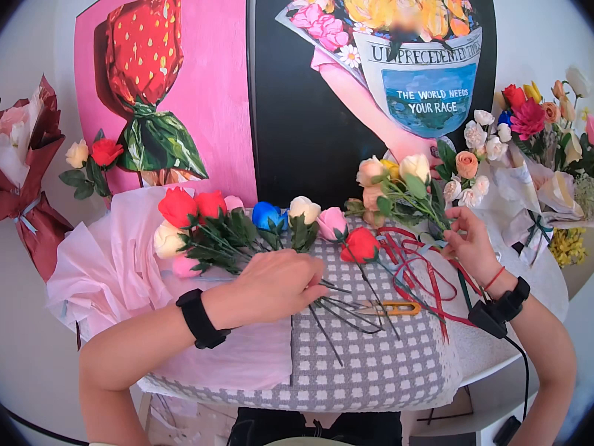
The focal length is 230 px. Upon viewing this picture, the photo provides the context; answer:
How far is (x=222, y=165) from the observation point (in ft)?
1.349

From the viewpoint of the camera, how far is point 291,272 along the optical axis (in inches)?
8.84

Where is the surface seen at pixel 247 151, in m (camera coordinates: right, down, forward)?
(-0.091, -0.130, 0.397)

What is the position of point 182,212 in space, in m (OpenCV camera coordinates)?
(-0.153, -0.014, 0.278)

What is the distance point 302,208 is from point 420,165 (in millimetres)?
204

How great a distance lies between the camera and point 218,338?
0.188 m

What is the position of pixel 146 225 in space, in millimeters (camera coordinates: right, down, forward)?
(-258, 6, 332)

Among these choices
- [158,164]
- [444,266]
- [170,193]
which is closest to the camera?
[170,193]

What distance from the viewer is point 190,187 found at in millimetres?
438

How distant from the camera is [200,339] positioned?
6.90 inches

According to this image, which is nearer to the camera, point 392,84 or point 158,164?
point 392,84

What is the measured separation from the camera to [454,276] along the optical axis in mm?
329

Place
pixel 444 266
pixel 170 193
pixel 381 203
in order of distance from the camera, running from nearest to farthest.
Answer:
pixel 170 193, pixel 381 203, pixel 444 266

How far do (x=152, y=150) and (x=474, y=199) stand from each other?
62.0 cm

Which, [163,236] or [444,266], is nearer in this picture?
[163,236]

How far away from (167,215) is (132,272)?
9.7 cm

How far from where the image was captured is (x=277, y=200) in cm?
45.4

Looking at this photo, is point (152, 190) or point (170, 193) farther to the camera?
point (152, 190)

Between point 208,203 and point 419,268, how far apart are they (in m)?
0.358

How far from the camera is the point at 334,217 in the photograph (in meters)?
0.362

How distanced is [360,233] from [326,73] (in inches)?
10.34

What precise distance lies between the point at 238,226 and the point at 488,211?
0.626 m

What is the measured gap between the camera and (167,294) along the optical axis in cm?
26.8
